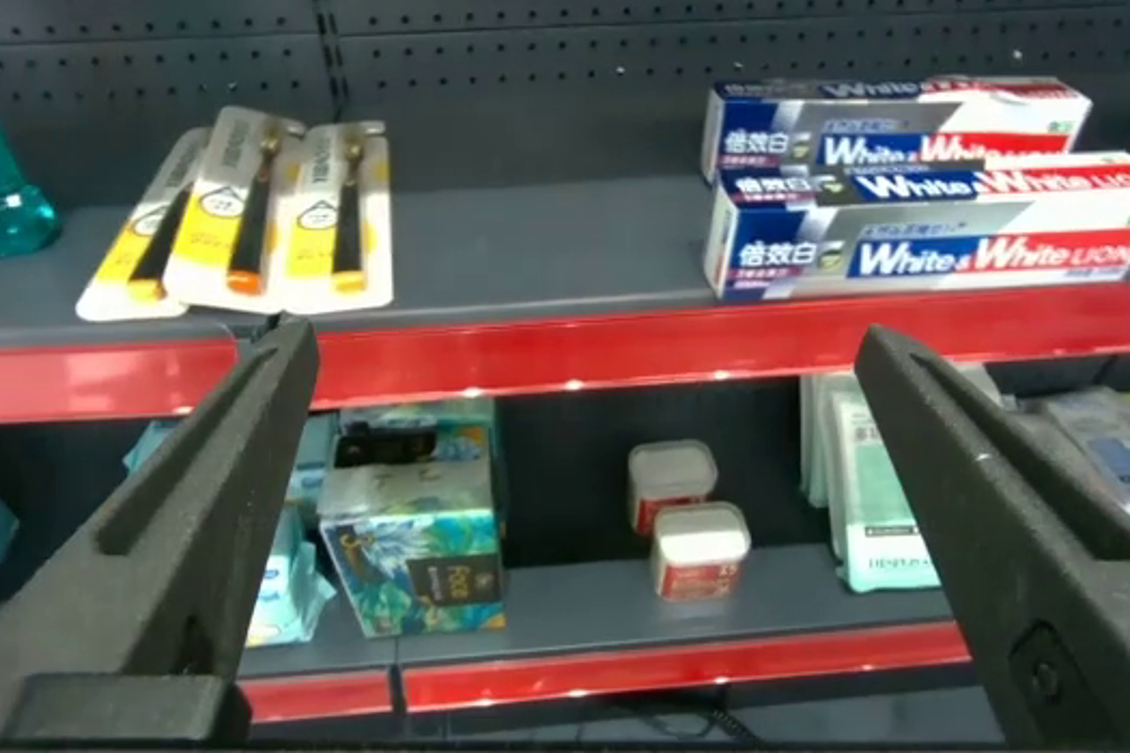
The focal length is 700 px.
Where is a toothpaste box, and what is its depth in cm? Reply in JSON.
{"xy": [1010, 222], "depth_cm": 35.6}
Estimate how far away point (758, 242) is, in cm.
35.8
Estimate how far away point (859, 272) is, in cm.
36.9
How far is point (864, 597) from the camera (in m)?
0.695
